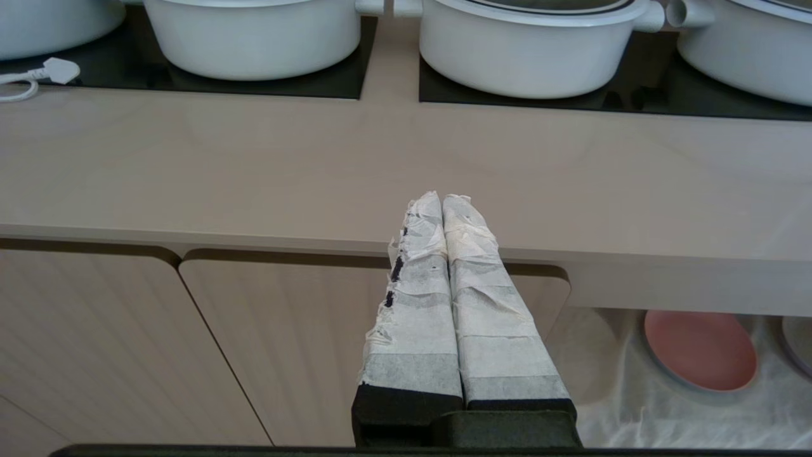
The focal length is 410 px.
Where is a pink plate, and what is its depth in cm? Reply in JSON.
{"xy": [700, 350], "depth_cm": 78.6}
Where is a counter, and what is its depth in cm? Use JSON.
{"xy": [254, 171], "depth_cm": 41.6}
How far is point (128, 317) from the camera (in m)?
0.435
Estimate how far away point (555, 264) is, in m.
0.379
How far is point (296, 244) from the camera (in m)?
0.356
